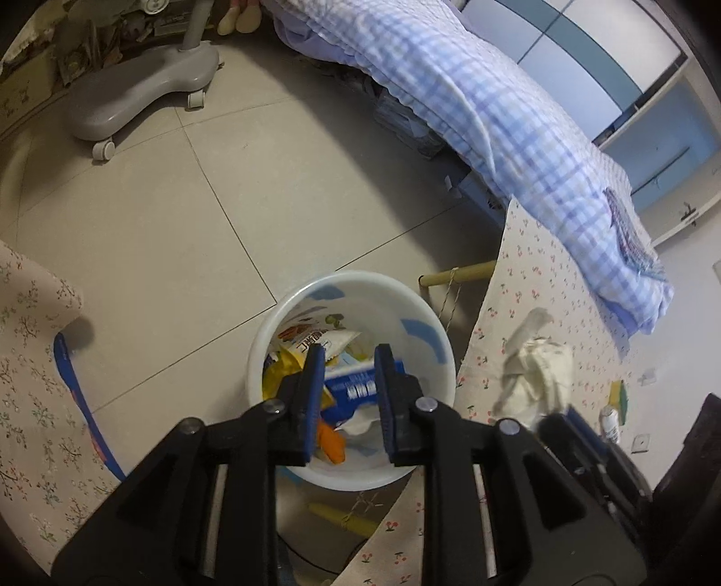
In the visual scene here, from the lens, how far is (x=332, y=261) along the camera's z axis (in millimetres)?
595

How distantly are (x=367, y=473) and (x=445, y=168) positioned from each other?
966 mm

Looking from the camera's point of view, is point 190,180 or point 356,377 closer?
point 356,377

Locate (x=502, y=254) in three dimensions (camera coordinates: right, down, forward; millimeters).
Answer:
(203, -38, 327)

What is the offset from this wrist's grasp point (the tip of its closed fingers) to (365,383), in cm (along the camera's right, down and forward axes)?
(1.7, 6.9, 14.3)

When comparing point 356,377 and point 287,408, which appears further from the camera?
point 356,377

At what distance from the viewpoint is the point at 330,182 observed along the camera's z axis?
67.9 cm

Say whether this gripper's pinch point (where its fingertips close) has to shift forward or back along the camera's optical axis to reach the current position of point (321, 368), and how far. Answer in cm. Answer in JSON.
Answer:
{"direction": "back", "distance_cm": 2.8}

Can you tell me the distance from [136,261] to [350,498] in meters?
0.63

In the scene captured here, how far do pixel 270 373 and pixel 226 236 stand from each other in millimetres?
382

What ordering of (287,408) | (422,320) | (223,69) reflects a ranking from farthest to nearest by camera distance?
(223,69)
(422,320)
(287,408)

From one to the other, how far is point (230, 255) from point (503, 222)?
87.8 centimetres

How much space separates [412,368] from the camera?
27.6 centimetres

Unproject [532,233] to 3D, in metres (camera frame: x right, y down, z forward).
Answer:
(0.300, -0.081, 0.376)

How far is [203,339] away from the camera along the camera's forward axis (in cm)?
44.2

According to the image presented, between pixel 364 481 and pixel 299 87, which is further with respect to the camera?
pixel 299 87

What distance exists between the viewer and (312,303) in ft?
0.78

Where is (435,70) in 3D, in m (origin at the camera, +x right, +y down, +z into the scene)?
(0.194, -0.475, 0.462)

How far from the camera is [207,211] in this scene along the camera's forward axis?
0.53 m

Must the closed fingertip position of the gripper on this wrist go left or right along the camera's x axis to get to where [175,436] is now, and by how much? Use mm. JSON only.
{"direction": "left", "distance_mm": 49}

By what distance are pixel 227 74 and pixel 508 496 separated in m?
1.18

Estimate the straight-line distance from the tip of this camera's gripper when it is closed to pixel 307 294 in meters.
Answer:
0.09

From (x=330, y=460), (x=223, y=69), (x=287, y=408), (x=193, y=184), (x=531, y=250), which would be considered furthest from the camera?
(x=223, y=69)

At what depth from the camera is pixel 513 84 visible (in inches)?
17.13

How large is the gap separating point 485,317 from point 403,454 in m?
0.25

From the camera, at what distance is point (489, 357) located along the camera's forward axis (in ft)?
0.83

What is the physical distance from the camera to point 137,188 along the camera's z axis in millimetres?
485
